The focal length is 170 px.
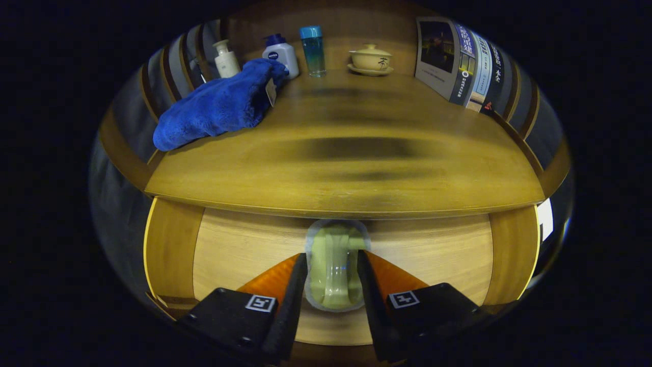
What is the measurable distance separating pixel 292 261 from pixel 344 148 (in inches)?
4.48

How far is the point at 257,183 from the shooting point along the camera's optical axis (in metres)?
0.119

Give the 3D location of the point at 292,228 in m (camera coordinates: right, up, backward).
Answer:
(-0.048, -0.056, -0.208)

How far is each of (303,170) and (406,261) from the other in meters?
0.169

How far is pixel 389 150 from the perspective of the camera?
12.5 cm

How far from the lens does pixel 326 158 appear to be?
126mm

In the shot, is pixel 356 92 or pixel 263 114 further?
pixel 356 92

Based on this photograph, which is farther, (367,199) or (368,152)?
(368,152)

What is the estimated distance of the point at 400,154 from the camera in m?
0.122

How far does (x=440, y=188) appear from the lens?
0.102 m

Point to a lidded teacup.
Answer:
[371, 58]

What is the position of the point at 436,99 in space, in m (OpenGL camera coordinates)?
(0.166, 0.162, -0.182)

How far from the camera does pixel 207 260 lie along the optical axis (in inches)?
7.46

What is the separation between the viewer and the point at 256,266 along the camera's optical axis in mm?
184

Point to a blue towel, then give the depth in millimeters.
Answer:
(219, 104), 116 millimeters

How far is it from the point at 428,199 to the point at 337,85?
0.239m

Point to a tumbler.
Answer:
[312,50]

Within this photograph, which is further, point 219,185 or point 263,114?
point 263,114

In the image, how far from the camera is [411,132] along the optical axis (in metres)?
0.137
